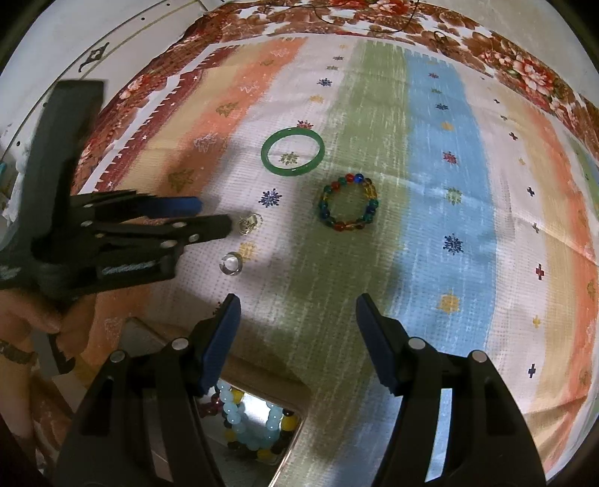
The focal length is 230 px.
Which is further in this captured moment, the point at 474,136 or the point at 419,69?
the point at 419,69

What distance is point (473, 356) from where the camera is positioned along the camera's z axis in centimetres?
6.0

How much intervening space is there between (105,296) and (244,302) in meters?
0.199

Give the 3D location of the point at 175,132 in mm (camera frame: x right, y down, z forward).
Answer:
(-202, -180, 305)

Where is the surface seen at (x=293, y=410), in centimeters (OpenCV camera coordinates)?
(-0.3, 9.2, 10.3)

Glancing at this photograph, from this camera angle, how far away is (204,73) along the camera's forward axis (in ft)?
1.240

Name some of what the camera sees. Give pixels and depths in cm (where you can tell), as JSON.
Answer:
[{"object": "silver ring", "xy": [230, 263]}, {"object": "green bangle", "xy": [292, 151]}, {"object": "clear gem ring", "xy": [249, 223]}, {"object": "box", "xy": [255, 430], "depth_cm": 14.6}, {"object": "multicoloured bead bracelet", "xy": [347, 203]}]

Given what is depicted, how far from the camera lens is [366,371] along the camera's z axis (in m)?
0.162

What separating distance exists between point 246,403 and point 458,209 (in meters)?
0.280

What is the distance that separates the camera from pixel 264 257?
0.209 m

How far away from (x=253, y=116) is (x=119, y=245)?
0.267 metres

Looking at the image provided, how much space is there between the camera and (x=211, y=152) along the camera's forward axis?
27.1cm

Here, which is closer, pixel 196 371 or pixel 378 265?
pixel 196 371

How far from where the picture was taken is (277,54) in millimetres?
366

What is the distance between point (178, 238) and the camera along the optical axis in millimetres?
123

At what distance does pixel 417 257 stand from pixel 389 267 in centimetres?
3.0

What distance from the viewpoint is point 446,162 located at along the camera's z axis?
0.224 metres

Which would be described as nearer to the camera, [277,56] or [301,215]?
[301,215]
